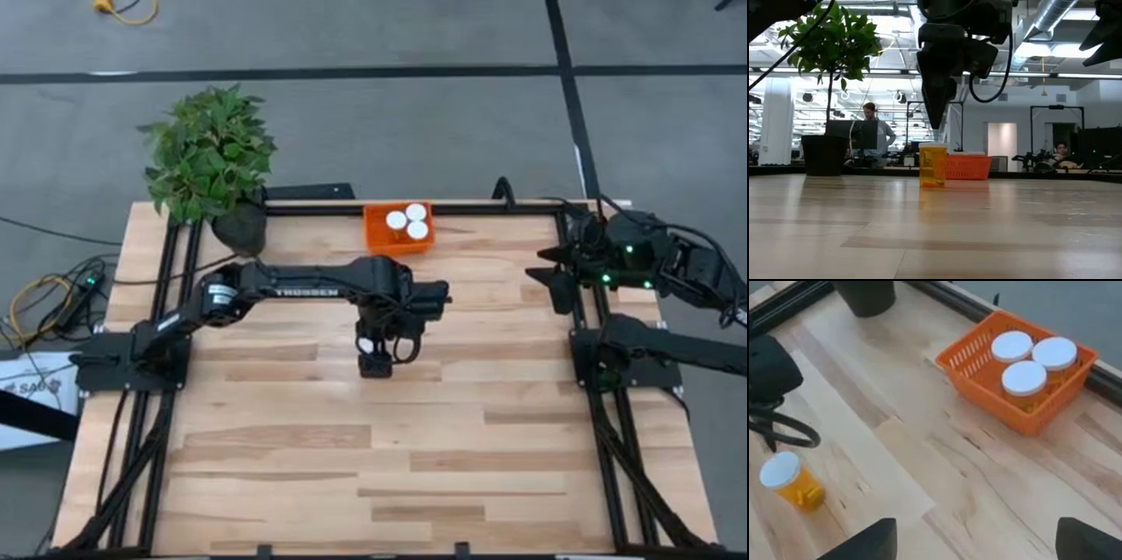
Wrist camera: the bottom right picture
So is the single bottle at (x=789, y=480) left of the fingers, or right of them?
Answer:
left
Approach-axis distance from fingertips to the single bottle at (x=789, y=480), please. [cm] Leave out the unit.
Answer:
26.6
